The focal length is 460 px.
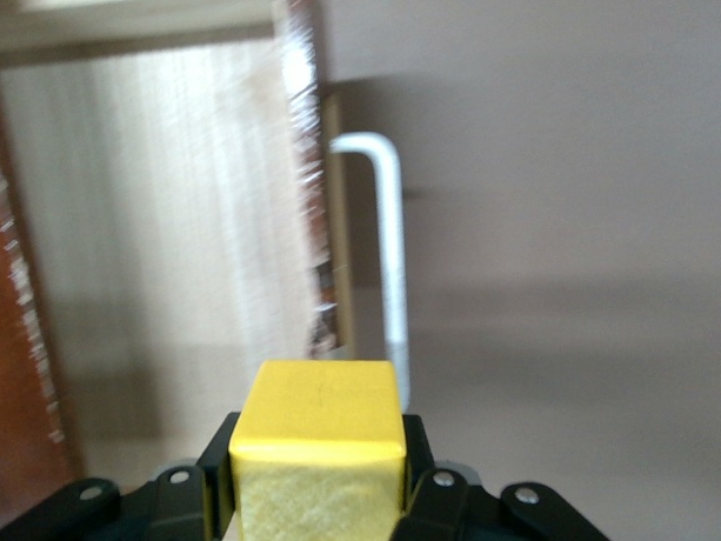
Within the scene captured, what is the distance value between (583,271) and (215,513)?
0.34 meters

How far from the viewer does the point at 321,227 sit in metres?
0.21

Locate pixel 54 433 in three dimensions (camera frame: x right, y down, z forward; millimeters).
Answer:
(-157, 84, 229)

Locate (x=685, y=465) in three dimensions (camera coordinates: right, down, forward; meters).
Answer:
(0.284, 0.171, 0.396)

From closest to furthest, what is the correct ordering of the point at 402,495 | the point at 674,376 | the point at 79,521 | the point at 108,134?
the point at 79,521 < the point at 402,495 < the point at 108,134 < the point at 674,376

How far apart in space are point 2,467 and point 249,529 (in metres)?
0.19

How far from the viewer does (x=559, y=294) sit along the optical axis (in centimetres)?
38.3

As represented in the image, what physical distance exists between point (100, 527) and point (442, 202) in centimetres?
32.9

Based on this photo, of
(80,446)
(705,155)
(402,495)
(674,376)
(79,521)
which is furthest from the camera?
(674,376)

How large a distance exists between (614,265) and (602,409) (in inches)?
5.09

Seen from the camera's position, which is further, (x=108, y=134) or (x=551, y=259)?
(x=551, y=259)

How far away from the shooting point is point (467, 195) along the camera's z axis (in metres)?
0.38

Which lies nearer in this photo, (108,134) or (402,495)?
(402,495)

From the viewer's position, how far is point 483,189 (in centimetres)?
37.5

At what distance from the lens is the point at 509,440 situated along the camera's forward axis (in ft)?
1.36

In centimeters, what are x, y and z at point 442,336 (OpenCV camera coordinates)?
(7.3, 5.9, 40.5)

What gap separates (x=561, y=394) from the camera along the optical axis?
40.0cm

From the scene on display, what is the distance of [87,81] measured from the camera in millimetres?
278

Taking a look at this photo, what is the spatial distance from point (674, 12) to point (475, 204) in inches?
7.60

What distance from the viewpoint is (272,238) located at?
286 millimetres

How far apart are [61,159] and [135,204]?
0.06 meters

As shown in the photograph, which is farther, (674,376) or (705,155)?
(674,376)

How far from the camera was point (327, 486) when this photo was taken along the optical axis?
12.7cm
